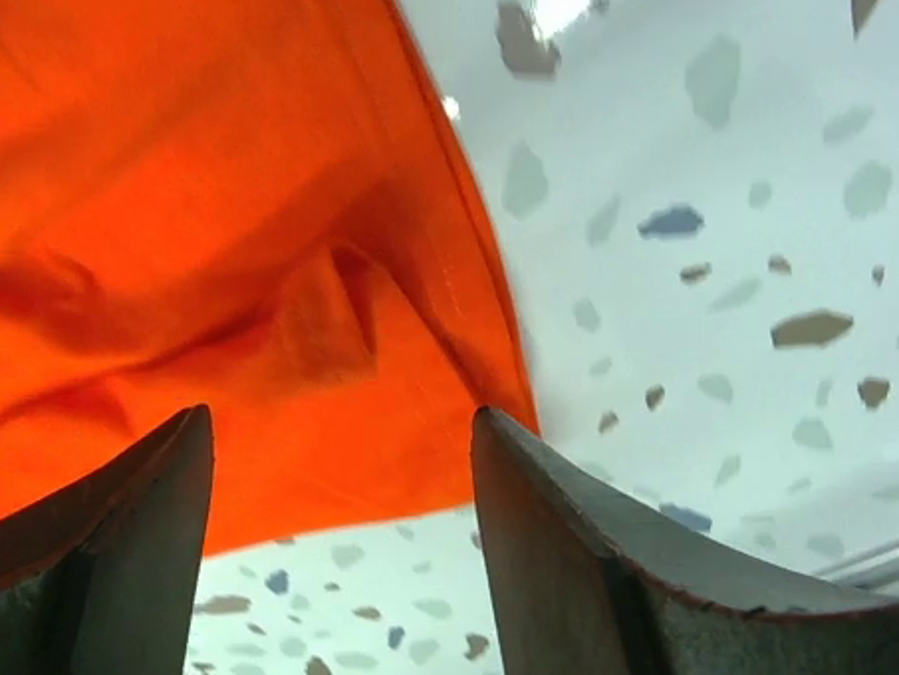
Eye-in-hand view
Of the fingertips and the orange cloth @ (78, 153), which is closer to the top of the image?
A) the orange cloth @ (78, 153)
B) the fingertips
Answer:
A) the orange cloth @ (78, 153)
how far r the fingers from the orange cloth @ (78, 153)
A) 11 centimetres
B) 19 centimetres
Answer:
A) 11 centimetres
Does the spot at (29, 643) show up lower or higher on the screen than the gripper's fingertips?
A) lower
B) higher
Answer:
A) lower
